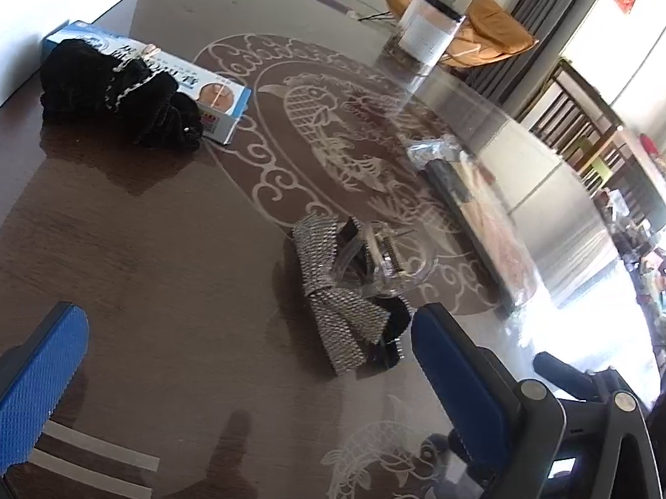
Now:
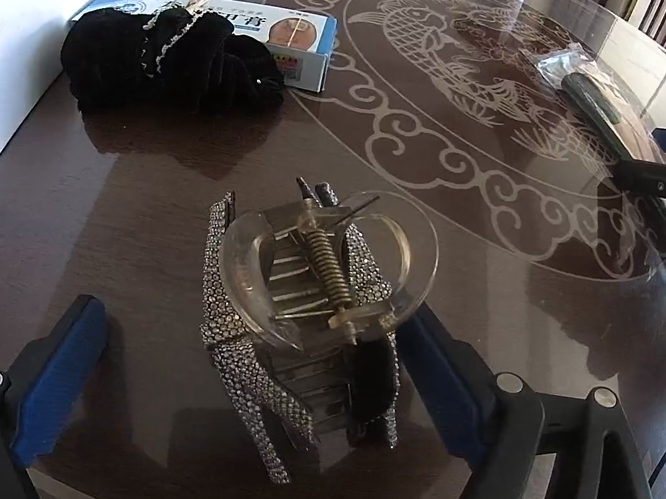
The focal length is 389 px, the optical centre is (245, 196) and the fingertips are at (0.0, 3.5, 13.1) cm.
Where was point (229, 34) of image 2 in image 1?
[175, 92]
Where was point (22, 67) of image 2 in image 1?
[4, 68]
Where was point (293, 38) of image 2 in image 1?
[216, 101]
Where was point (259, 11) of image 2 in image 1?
[194, 72]
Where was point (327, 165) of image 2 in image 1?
[223, 200]
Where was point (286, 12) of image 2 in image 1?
[213, 77]
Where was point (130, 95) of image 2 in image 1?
[87, 117]
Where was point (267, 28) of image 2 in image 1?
[198, 88]
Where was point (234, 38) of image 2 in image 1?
[177, 94]
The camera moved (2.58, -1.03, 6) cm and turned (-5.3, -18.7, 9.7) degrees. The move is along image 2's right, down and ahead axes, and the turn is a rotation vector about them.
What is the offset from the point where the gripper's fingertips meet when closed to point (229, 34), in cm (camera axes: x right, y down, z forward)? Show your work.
Match in image 1: (175, 92)
Lens distortion: small
Without the rotation = (175, 92) rotated by (5.3, 18.7, -9.7) degrees = (282, 57)
Parallax in x = 282 − 229 = 53 px
Pixels from centre = 282 − 245 = 37 px
Depth = (focal length × move right − pixels from centre × move ahead) / parallax = (389 × 2.58 − 37 × 6) / 53 = (1003.62 − 222) / 53 = 781.62 / 53 = 14.7 cm
Right of the camera ≈ -0.6 cm
Down from the camera ≈ -6.5 cm
From the fingertips = (right, down, depth) − fingertips = (-0.6, -6.5, 14.7) − (0.0, 3.5, 13.1) = (-0.6, -10.0, 1.6) cm
Between the fingers? no
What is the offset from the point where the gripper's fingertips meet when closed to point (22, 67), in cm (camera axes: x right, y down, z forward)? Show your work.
Match in image 1: (4, 68)
Lens distortion: too large to triangulate
Estimated depth ≈ 17.5 cm
Right of the camera ≈ -11.9 cm
Down from the camera ≈ -6.9 cm
From the fingertips = (right, down, depth) − fingertips = (-11.9, -6.9, 17.5) − (0.0, 3.5, 13.1) = (-11.9, -10.4, 4.4) cm
Between the fingers? no
